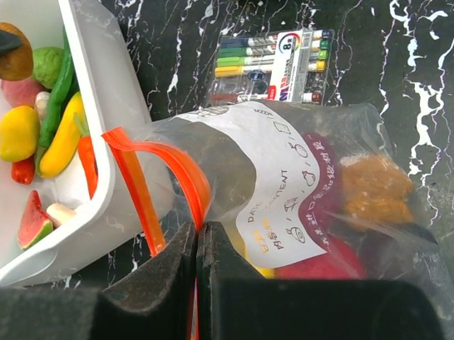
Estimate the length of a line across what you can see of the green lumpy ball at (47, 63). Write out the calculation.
True span ~ 6.5 cm
Edge pixels: (46, 87), (48, 46)
Span in the image = sqrt((48 - 46)**2 + (87 - 46)**2) = 41 px
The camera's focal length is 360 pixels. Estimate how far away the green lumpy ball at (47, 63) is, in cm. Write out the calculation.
Distance from the camera = focal length * true span / span in the image = 360 * 6.5 / 41 = 57.1 cm
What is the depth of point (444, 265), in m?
0.305
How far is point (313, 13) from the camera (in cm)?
41.2
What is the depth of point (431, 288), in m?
0.303
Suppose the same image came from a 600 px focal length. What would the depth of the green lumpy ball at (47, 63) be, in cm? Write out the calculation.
Distance from the camera = focal length * true span / span in the image = 600 * 6.5 / 41 = 95.1 cm
